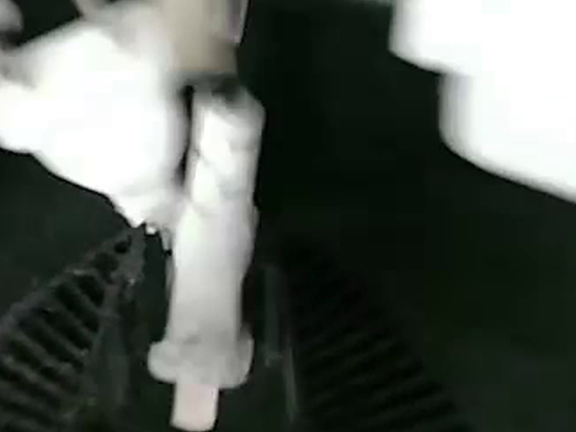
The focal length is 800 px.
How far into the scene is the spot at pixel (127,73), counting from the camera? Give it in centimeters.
10.7 cm.
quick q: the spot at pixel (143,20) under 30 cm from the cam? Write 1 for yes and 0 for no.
1
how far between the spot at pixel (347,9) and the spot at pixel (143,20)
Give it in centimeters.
2.8 cm.
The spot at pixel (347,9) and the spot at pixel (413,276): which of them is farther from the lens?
The spot at pixel (413,276).
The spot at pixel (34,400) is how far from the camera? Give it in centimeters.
9.6 cm.
